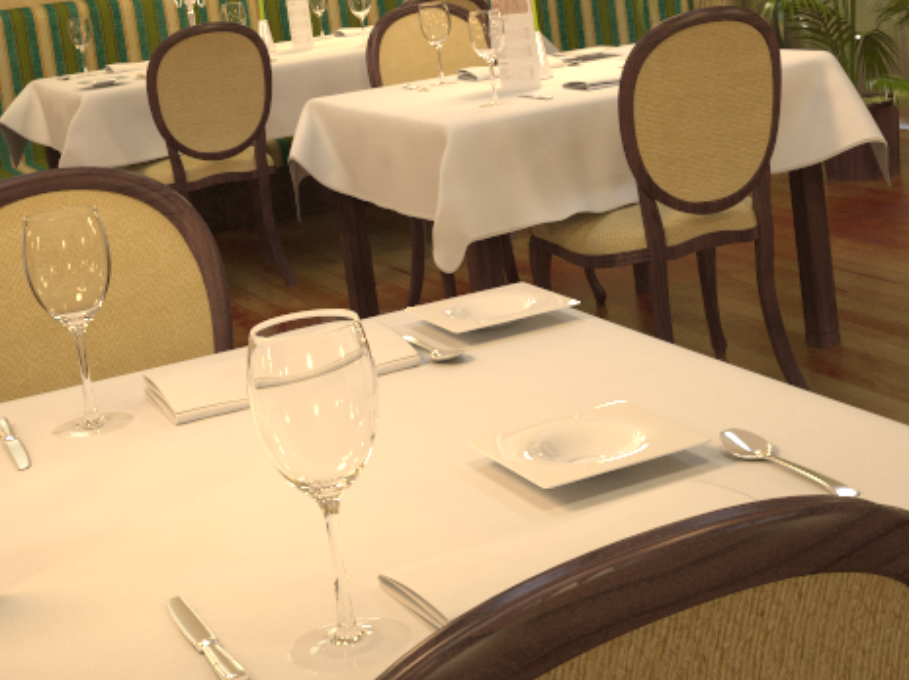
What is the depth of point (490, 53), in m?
4.149
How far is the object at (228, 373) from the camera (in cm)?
189.8
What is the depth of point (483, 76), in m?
4.892
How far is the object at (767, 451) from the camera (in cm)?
143.0
